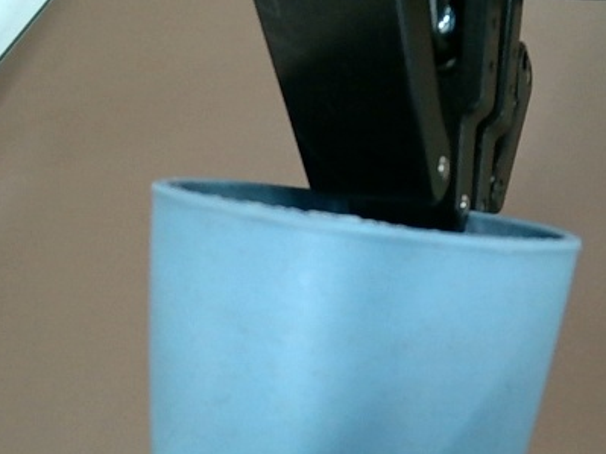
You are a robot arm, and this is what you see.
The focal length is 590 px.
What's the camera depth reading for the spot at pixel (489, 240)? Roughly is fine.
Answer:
Approx. 9 cm.
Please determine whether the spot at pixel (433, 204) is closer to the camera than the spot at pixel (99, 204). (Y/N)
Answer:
Y.
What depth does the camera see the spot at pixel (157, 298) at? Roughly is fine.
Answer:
Approx. 10 cm.
